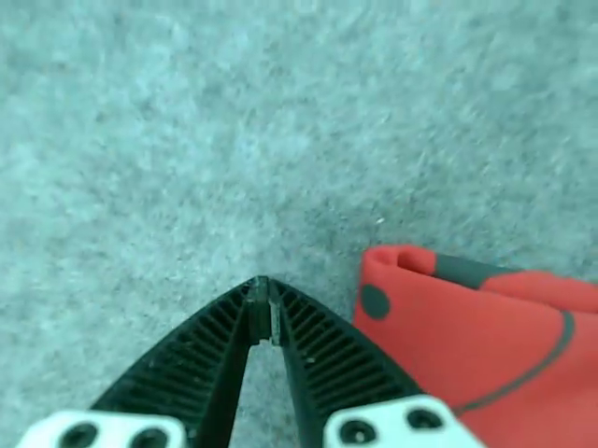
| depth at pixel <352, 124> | 11.2 cm |
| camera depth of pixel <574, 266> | 13.0 cm |
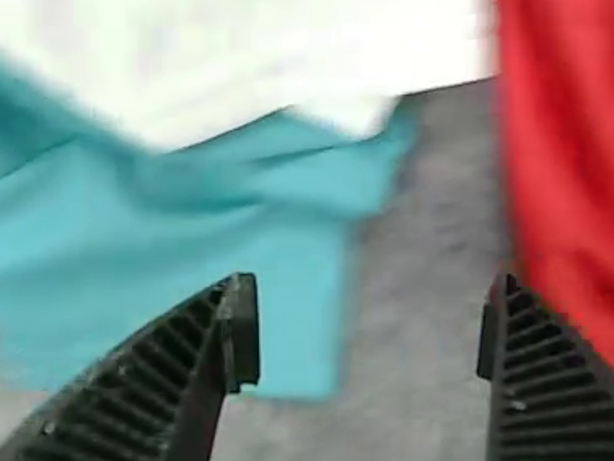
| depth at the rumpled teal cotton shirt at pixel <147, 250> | 18.3 cm |
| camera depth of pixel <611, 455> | 8.9 cm |
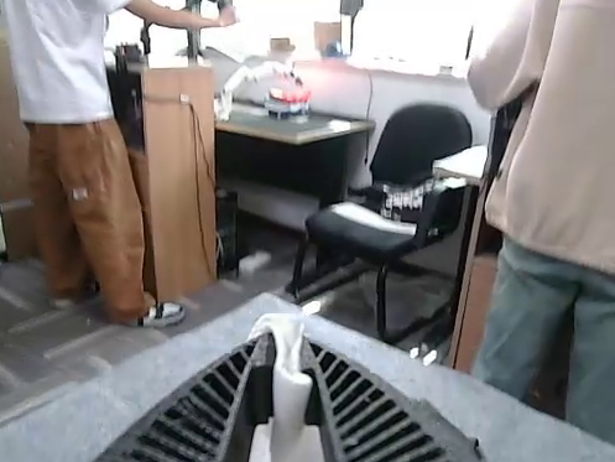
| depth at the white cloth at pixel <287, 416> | 12.0 cm |
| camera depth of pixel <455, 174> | 177.3 cm |
